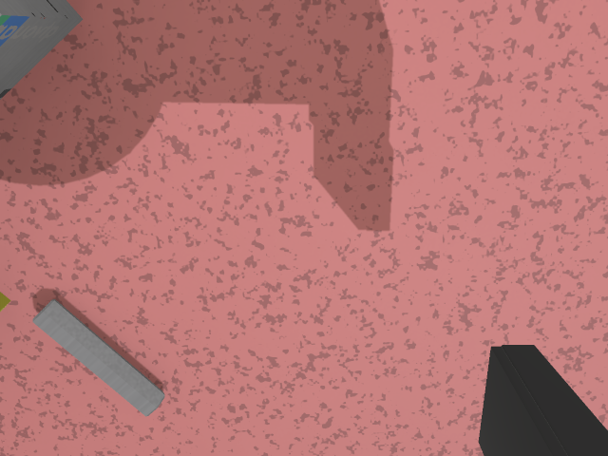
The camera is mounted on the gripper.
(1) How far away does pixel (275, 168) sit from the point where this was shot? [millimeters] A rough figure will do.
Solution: 135 millimeters
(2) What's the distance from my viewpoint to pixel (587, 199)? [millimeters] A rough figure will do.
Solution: 136 millimeters
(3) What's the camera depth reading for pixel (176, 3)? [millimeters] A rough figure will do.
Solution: 124 millimeters
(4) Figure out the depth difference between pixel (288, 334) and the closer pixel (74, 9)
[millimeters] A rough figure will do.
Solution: 25 millimeters
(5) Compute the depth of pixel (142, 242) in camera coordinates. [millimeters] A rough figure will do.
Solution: 142 millimeters
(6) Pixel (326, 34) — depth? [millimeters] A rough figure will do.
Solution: 125 millimeters
